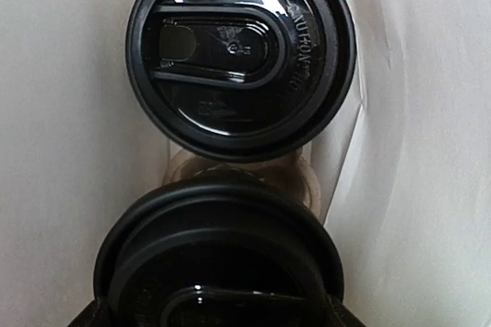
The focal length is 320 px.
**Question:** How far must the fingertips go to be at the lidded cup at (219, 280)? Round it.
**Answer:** 2 centimetres.

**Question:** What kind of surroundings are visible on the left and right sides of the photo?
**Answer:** Plain, pale whitish surfaces are visible on both sides.

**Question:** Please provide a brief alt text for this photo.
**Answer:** Black lids against pale surfaces

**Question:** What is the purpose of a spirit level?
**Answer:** A spirit level is used to check whether a surface is horizontal or vertical.

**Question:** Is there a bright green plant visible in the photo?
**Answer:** No, there is no bright green plant visible in the photo.

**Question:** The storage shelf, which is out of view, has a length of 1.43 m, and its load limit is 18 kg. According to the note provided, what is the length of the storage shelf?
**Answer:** 1.43 m

